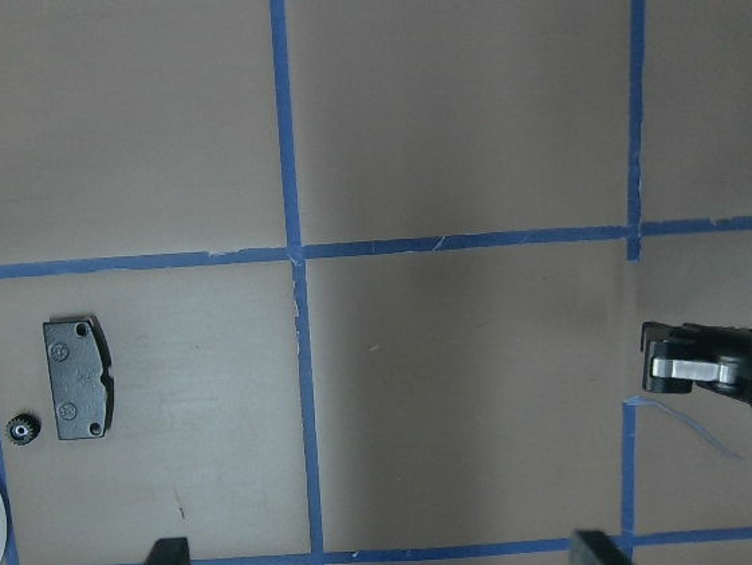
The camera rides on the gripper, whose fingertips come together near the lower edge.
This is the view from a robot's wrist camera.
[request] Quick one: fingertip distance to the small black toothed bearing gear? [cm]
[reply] around 39.0 centimetres
